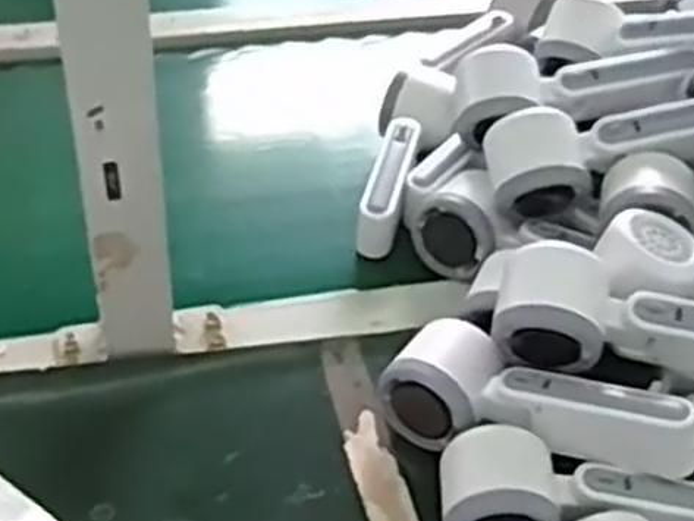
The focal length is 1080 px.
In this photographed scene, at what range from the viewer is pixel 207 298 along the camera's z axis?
686 mm

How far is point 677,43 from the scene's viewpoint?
2.379 ft

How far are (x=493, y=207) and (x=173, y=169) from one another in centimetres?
25.4

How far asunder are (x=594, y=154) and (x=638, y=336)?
5.56 inches

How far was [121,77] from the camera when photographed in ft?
1.645

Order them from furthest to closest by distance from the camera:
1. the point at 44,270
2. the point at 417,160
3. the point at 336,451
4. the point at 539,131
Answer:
the point at 44,270 → the point at 417,160 → the point at 539,131 → the point at 336,451

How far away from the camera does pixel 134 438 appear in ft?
1.909

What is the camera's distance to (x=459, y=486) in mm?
544

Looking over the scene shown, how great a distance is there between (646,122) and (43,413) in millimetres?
387

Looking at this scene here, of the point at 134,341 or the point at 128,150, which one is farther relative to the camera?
the point at 134,341

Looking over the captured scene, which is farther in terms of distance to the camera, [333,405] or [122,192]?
[333,405]

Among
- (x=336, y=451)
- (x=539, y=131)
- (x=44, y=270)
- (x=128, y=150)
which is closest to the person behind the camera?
(x=128, y=150)

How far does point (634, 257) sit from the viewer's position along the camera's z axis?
587 millimetres

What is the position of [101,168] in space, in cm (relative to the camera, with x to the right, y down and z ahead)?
(-11.9, -4.5, 53.0)

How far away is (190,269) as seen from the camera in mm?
700

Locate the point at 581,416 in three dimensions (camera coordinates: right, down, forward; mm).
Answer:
(122, 81, 557)

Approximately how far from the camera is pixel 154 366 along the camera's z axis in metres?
0.620

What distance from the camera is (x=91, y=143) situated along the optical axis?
1.702ft

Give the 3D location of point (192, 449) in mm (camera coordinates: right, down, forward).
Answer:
(-83, 102, 583)

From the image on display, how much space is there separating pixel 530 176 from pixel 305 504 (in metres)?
0.240

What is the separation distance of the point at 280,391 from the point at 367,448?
0.060m

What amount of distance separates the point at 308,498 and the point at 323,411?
58 millimetres
